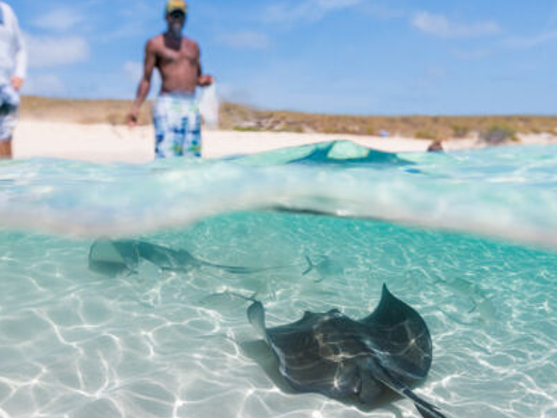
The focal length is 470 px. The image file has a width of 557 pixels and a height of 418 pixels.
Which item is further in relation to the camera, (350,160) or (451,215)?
(350,160)

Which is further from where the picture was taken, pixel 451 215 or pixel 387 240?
pixel 387 240

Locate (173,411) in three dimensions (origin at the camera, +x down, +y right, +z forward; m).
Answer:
(1.80, -0.93, 4.08)

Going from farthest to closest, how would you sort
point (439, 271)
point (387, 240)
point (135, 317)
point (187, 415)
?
point (387, 240) → point (439, 271) → point (135, 317) → point (187, 415)

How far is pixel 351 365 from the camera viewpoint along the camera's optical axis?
159 inches

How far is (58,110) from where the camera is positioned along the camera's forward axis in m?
27.4

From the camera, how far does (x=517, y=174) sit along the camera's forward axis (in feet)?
32.3

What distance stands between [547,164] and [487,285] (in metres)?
4.13

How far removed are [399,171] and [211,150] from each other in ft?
34.7

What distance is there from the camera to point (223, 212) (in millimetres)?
10285

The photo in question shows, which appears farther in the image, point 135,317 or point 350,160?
point 350,160

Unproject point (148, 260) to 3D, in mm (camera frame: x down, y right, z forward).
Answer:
(812, -2043, 7361)

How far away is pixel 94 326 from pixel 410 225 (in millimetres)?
7103

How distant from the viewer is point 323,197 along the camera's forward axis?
9178mm

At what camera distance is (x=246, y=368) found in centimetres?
486

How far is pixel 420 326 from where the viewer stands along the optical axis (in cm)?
474

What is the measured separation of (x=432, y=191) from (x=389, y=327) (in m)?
4.33

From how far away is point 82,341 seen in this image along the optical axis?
211 inches

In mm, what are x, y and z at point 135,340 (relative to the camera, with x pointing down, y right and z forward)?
(1558, -1690, 5505)

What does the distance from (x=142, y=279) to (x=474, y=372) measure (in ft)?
16.5

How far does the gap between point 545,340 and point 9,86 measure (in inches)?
332

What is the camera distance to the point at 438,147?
14201 millimetres

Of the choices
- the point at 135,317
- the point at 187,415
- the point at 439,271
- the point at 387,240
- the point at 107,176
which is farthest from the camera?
the point at 387,240
